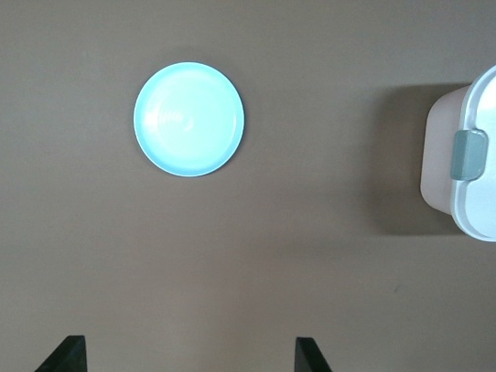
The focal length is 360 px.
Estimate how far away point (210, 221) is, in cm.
64.6
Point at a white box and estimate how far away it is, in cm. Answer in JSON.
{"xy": [477, 197], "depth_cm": 46.6}
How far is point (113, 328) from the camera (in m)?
0.699
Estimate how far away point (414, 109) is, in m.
0.592
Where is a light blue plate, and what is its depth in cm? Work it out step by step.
Location: (188, 120)
Opposite edges: (149, 79), (229, 159)
Apparent size = √((229 - 149)² + (159 - 79)²) = 113 px
Physical size ≈ 18.7 cm
Distance from the camera = focal length · physical size / apparent size = 360 · 18.7 / 113 = 59.6 cm
